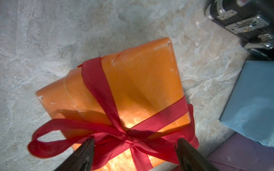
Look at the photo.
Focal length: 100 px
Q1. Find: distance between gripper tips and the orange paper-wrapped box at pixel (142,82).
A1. 2.2 in

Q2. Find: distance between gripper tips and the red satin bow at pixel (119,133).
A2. 0.7 in

